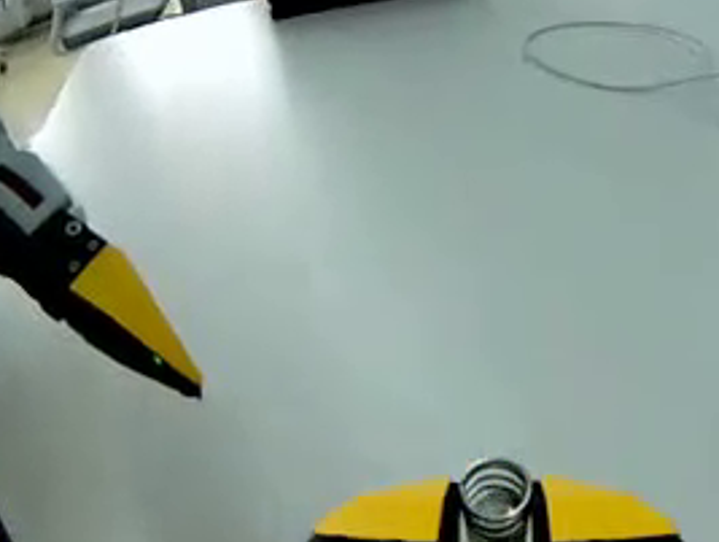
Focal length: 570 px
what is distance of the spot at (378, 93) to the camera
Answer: approximately 414 mm
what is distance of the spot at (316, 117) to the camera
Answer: approximately 398 mm
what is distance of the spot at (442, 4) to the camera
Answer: approximately 566 mm
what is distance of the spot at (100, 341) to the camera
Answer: approximately 154 mm
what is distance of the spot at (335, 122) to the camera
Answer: approximately 388 mm
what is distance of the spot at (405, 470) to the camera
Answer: approximately 196 mm
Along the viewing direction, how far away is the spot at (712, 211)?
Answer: approximately 269 mm
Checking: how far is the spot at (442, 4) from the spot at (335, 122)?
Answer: approximately 278 mm
